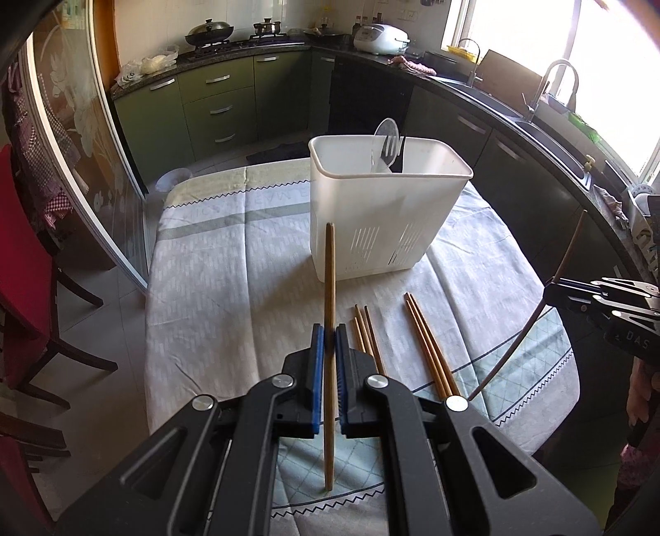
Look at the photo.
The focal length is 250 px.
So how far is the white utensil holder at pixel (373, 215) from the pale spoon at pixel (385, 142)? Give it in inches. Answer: Roughly 3.0 inches in a straight line.
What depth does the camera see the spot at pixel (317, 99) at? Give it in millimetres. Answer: About 1448 millimetres.
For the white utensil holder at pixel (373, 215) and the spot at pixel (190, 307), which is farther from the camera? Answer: The spot at pixel (190, 307) is deeper.
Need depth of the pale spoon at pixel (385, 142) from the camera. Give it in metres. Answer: Depth: 0.216 metres.
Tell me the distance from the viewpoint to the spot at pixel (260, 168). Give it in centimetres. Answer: I'd say 42.2 centimetres.
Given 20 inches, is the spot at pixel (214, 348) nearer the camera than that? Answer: Yes
